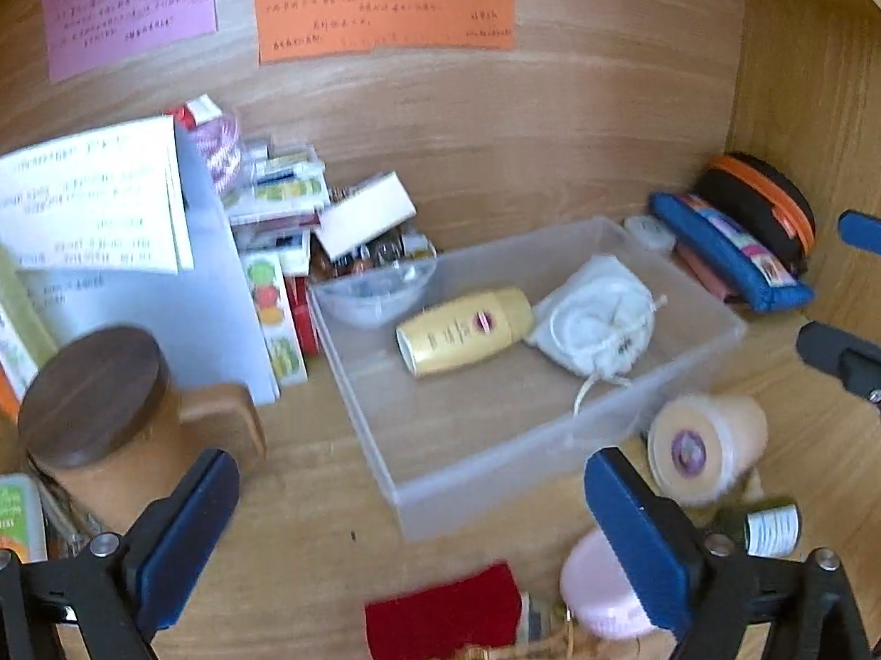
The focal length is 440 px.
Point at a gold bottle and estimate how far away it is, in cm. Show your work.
Pixel: (465, 332)
Edge pixels: (454, 299), (478, 361)
Size in pixels = sqrt((478 - 454)^2 + (361 - 299)^2) = 66 px
Actual size ≈ 4.9 cm
Distance = focal length * actual size / size in pixels = 440 * 4.9 / 66 = 32.7 cm
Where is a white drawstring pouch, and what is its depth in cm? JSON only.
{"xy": [599, 316], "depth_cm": 29.9}
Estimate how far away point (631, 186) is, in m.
0.43
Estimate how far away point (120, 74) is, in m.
0.24
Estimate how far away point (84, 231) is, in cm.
16.5
